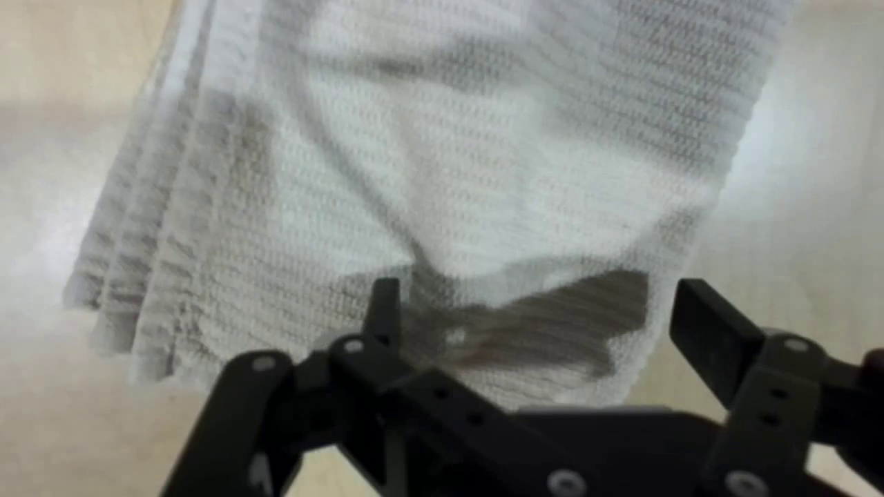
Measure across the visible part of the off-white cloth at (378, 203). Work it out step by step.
Physical size ≈ 20.0 cm
Edges: (98, 203), (713, 203)
Size in pixels = 713 − 98 = 615 px
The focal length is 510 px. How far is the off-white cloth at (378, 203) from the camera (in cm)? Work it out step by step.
Depth = focal length × physical size / size in pixels = 510 × 20.0 / 615 = 16.6 cm
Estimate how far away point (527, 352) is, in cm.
17.5
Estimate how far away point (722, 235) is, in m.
0.188
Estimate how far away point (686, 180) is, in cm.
17.4
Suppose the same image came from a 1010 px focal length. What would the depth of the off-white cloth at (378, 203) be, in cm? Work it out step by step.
Depth = focal length × physical size / size in pixels = 1010 × 20.0 / 615 = 32.8 cm
